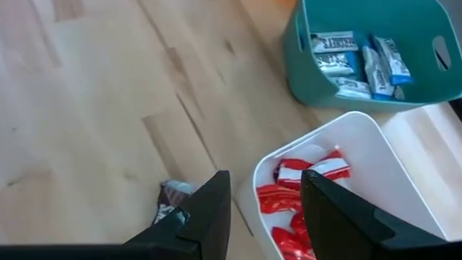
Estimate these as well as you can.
> Would you say the white bin located at [354, 137] is left or right of the gripper?
It's right for the white bin located at [354, 137].
> How much more forward travel do the fingers need to be level with the white bin located at [354, 137]?
The white bin located at [354, 137] is 6.9 in ahead.
